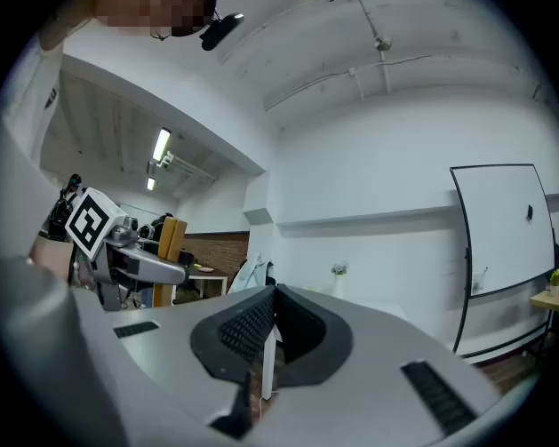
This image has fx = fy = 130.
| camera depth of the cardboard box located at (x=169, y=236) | 0.15 m. |
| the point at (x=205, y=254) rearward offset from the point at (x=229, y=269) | 0.56 m. |
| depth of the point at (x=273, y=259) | 1.46 m. |
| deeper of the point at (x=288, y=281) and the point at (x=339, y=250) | The point at (x=288, y=281). |
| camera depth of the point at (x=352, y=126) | 1.26 m. |
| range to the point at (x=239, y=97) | 1.33 m. |
